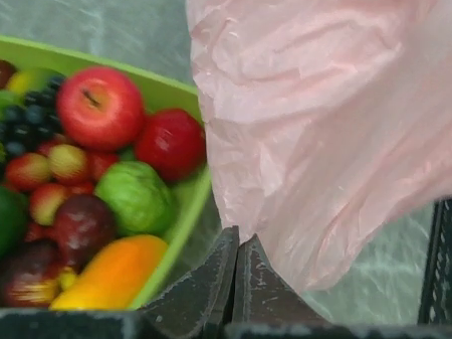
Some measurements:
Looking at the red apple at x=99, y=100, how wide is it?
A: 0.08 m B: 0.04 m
A

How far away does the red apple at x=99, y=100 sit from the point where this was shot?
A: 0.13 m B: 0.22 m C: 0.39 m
C

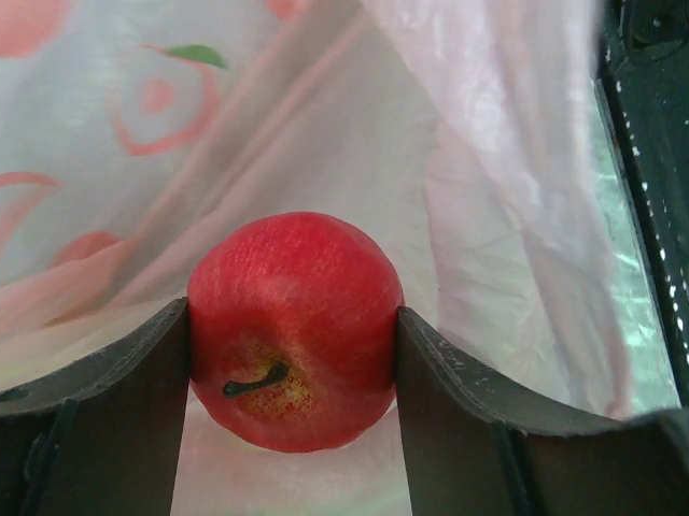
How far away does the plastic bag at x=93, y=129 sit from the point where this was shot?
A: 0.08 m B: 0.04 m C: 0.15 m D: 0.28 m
D

